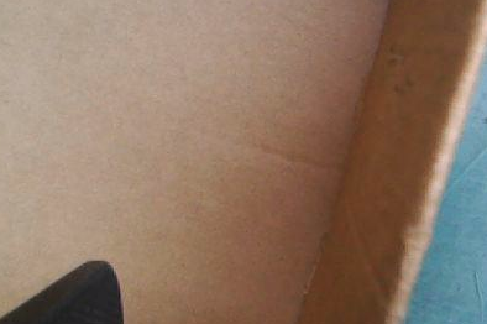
In the direction the gripper is pointing, how far off is the box seen at x=156, y=105, in mm? 90
Need the left-right offset of the box seen at x=156, y=105 wrt the fingertips. I need it in mm. Use signs: + is right. -57
What is the vertical displacement of the box seen at x=156, y=105 from the gripper axis in the gripper frame, in mm? Use signs: + is up. 14
